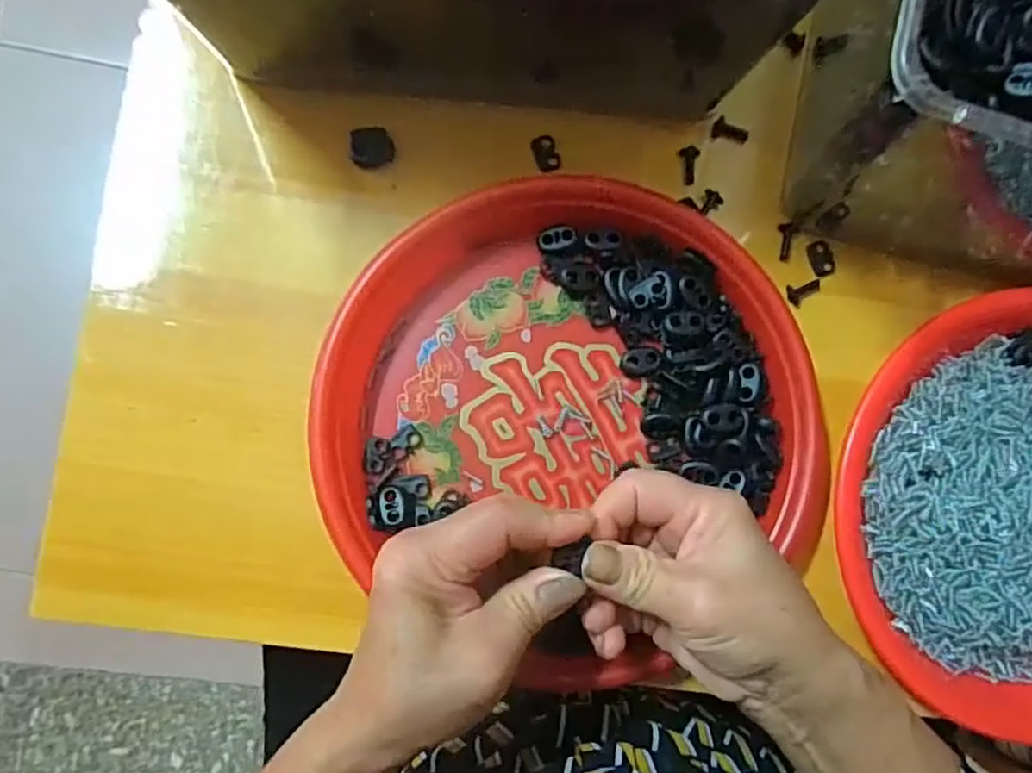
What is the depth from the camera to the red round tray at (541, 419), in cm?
33.5
